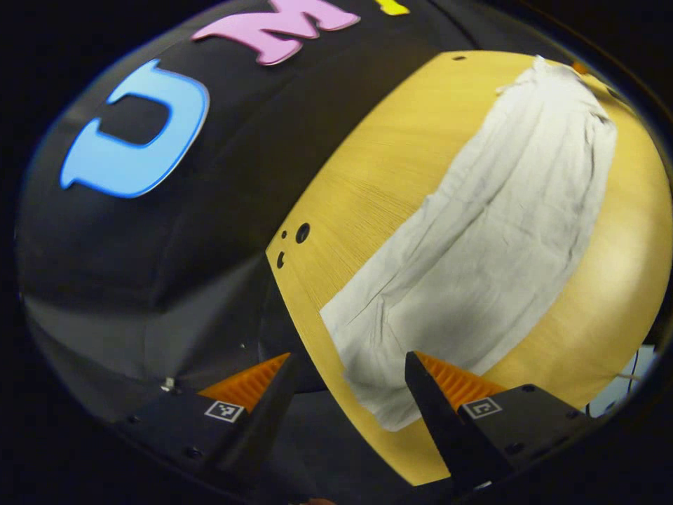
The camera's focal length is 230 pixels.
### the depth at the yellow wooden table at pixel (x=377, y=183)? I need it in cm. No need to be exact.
approx. 37 cm

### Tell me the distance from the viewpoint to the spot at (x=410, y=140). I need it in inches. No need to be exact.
approx. 14 in

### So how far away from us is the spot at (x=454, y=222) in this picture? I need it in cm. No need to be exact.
approx. 23 cm

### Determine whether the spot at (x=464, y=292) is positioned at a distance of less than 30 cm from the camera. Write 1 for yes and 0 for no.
1

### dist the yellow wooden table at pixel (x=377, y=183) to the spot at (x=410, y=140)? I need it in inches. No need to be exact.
approx. 5 in

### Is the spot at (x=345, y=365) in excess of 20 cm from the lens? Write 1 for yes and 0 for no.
1

